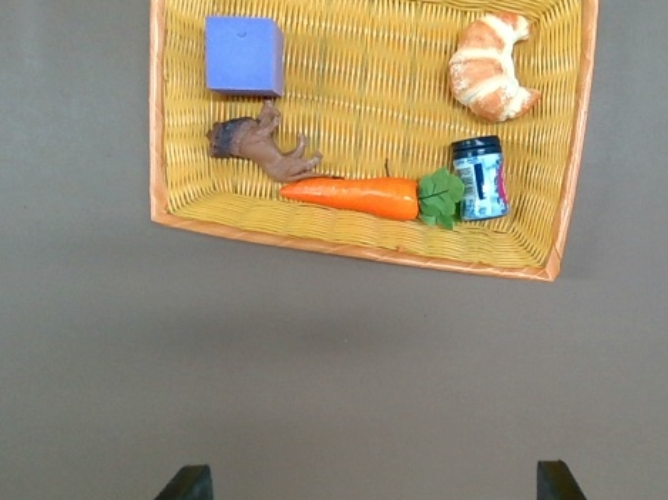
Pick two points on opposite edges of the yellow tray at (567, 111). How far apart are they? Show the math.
Actual size ≈ 39.7 cm
Edges: (150, 64), (585, 121)
Apparent size = √((585 − 150)² + (121 − 64)²) = 439 px
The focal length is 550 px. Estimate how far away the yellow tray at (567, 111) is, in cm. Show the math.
Depth = focal length × actual size ÷ apparent size = 550 × 39.7 ÷ 439 = 49.7 cm
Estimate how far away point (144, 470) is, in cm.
62.8
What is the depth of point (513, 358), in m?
0.610
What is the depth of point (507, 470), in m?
0.633
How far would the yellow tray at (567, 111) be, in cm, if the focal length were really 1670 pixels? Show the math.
Depth = focal length × actual size ÷ apparent size = 1670 × 39.7 ÷ 439 = 151.0 cm
